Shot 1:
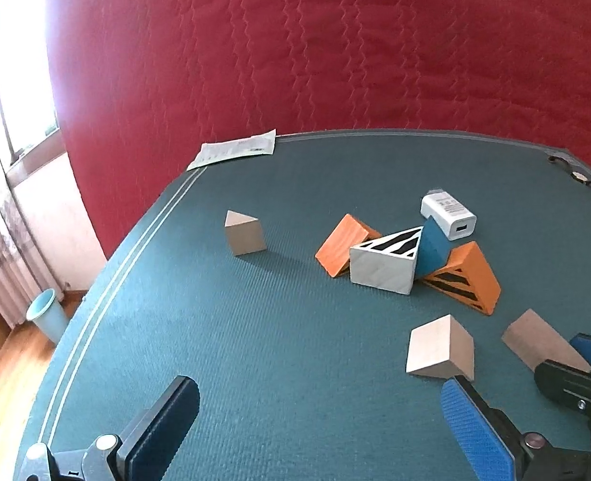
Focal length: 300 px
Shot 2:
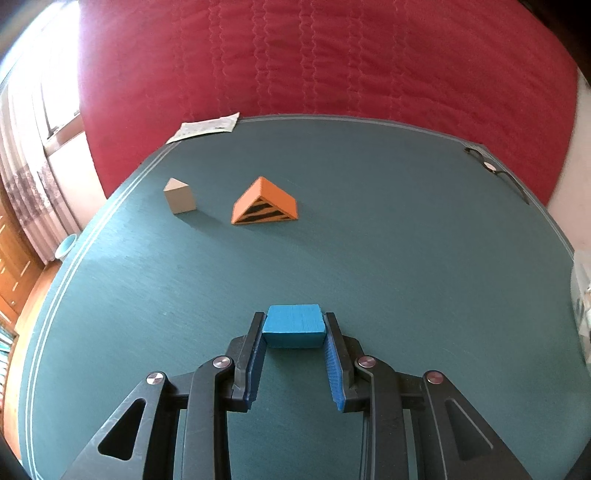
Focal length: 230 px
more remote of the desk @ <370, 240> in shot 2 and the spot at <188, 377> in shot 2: the desk @ <370, 240> in shot 2
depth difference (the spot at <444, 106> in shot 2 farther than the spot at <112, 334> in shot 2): 24.8cm
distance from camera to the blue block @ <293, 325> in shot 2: 10.7cm
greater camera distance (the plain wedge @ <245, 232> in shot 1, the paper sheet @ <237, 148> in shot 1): the paper sheet
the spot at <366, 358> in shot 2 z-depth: 8.0cm
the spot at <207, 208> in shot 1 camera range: 32.6cm
